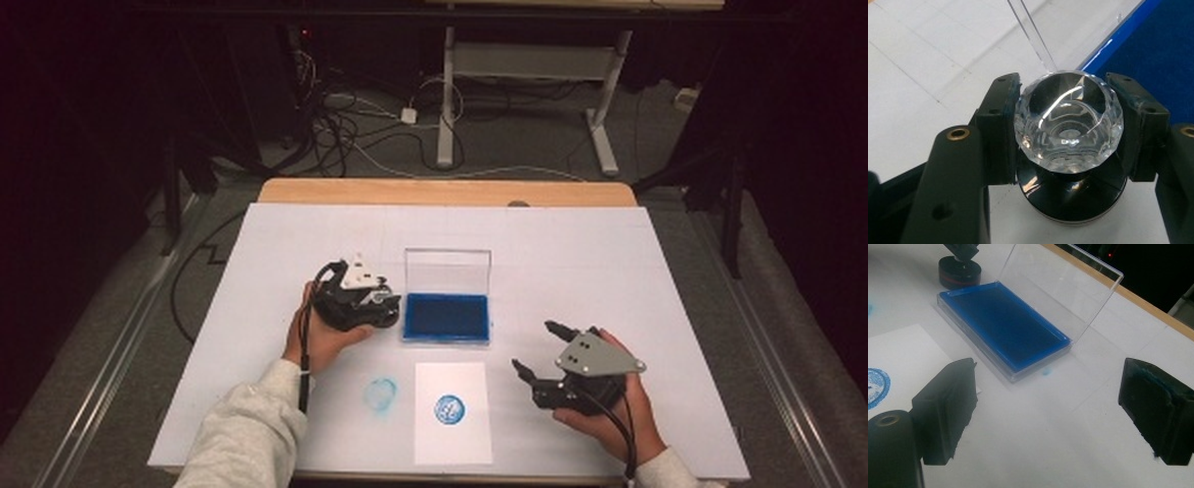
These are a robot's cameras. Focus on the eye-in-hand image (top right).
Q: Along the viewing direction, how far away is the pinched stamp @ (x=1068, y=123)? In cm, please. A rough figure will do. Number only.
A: 9
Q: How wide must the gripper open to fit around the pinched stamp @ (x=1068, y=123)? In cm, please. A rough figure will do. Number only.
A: 4
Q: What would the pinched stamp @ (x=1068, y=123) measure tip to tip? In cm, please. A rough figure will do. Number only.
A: 6
